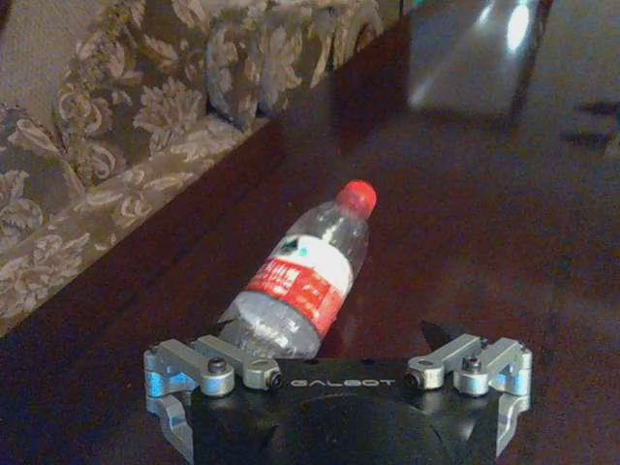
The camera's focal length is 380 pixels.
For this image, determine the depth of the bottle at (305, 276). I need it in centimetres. The bottle at (305, 276) sits about 24.9 centimetres away.
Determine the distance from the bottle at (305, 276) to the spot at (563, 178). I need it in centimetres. approx 30.3 centimetres
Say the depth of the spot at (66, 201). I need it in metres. Around 1.135 metres.
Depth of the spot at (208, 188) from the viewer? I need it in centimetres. Around 43.4 centimetres.
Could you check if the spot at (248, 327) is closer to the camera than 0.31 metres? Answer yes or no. yes
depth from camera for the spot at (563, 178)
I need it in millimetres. 382 millimetres, roughly.
